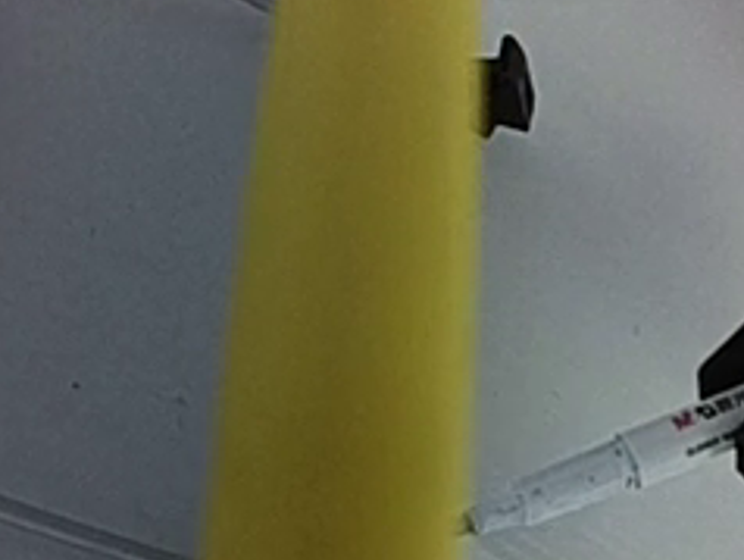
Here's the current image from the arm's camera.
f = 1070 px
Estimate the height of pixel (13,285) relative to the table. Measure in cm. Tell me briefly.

Pixel (13,285) is 0.0 cm above the table.

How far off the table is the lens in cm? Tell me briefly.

The lens's height over the table is 21.3 cm.

